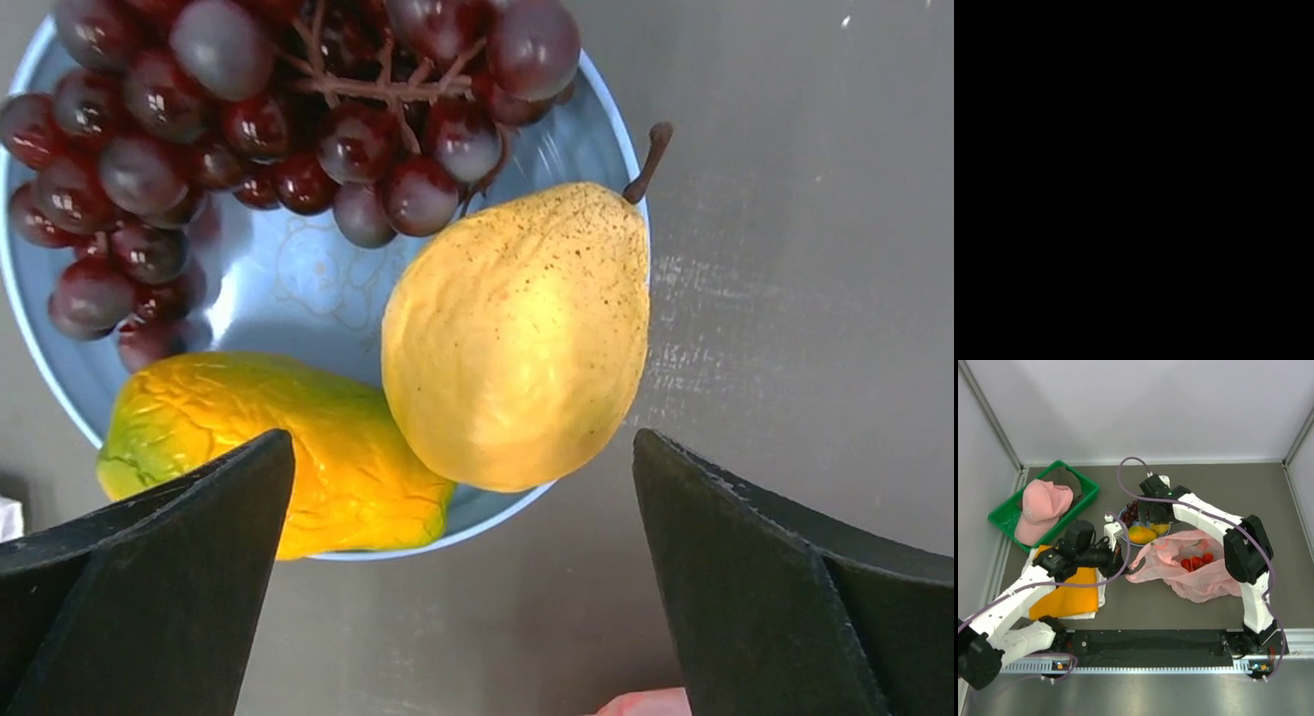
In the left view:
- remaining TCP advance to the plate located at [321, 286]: 7 centimeters
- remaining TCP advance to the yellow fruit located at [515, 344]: 1 centimeter
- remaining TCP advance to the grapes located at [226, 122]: 6 centimeters
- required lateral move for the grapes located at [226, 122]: left
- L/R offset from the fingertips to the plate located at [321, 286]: 5 centimeters left
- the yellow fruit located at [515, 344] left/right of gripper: right
